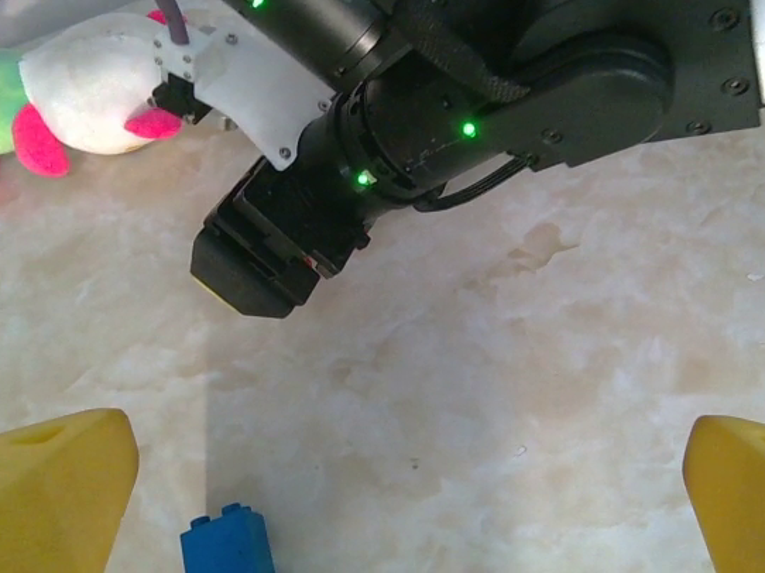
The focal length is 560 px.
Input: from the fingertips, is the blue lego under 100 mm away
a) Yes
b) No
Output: b)
